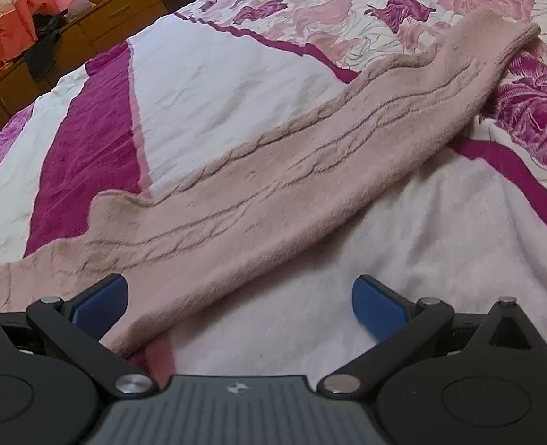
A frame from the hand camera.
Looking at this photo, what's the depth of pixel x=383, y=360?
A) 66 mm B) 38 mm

A

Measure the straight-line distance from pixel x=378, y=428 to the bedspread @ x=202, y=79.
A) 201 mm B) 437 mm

B

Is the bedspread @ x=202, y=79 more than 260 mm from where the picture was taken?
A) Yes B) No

A

